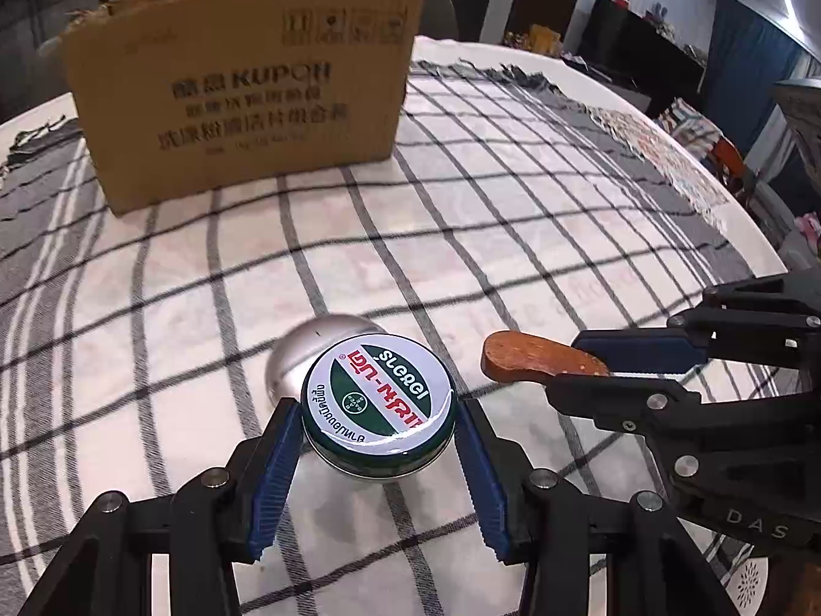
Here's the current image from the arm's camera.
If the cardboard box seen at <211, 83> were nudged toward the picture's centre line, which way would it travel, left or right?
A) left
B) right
B
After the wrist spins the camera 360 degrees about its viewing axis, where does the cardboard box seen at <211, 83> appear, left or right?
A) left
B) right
A
